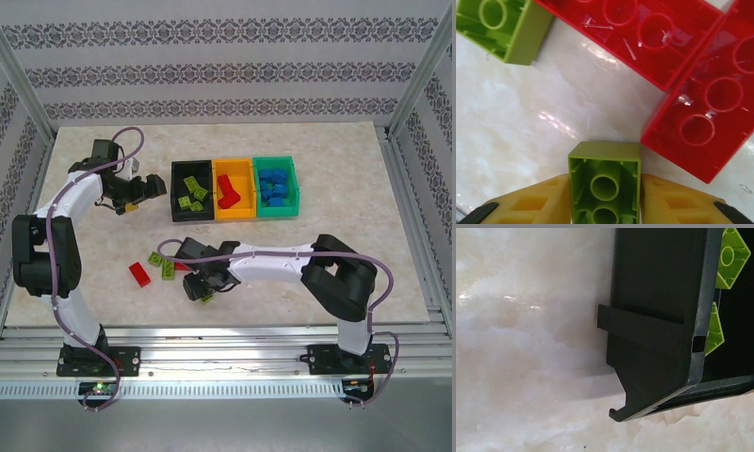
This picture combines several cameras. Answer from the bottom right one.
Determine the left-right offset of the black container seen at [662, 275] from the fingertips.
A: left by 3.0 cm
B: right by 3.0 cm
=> B
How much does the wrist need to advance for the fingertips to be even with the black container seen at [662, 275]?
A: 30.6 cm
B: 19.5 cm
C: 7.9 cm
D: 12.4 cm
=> C
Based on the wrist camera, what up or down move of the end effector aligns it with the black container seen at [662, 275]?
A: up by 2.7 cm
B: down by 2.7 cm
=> A
